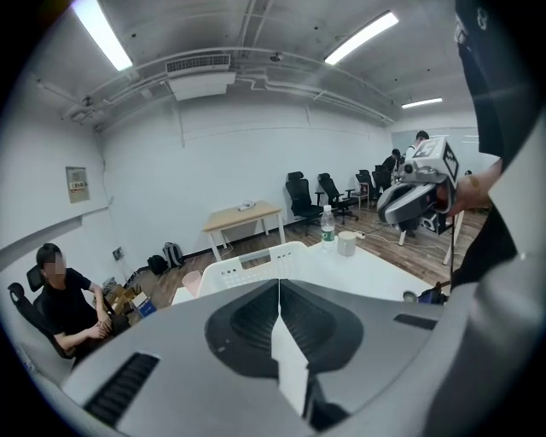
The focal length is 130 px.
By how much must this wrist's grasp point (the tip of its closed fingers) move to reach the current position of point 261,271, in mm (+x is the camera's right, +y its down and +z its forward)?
(-46, 92, 217)

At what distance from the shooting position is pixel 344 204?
2.583 meters

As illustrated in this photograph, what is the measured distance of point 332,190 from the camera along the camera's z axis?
2.791 metres

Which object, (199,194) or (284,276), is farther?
(199,194)

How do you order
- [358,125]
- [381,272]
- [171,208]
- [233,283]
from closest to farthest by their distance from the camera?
[233,283] < [381,272] < [171,208] < [358,125]

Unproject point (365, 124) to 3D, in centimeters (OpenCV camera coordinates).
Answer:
(290.3, -302.4, 311.6)

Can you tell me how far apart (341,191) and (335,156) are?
0.942 m

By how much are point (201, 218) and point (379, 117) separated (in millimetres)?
5503

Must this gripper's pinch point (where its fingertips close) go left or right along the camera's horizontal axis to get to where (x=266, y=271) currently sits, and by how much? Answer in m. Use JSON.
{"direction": "left", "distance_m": 0.033}

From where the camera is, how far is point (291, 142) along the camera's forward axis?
2462 mm

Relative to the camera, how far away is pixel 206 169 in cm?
201.9

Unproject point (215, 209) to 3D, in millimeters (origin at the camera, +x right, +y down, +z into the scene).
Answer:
(-1111, -146, 2240)

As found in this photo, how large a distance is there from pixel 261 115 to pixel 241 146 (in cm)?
76.5

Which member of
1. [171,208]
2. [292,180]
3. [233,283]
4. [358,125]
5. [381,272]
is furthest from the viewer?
[358,125]

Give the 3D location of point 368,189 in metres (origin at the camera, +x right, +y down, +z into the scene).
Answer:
(2.497, -0.746, 3.014)

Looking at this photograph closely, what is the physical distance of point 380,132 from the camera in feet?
11.358

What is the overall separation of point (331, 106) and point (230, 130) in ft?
8.865

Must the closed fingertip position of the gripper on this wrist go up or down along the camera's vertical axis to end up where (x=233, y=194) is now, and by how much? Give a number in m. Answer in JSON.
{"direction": "up", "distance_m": 0.485}

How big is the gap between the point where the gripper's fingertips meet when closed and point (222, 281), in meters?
0.264

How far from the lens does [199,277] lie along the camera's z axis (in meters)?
0.428

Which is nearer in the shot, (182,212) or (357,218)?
(182,212)

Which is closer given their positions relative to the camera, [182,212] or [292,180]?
[182,212]

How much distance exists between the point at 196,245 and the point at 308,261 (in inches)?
101.23

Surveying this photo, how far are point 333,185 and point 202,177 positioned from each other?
279.7 cm

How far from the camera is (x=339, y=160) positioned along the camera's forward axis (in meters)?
3.002

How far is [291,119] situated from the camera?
7.679 ft

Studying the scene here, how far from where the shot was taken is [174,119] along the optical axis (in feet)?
5.169
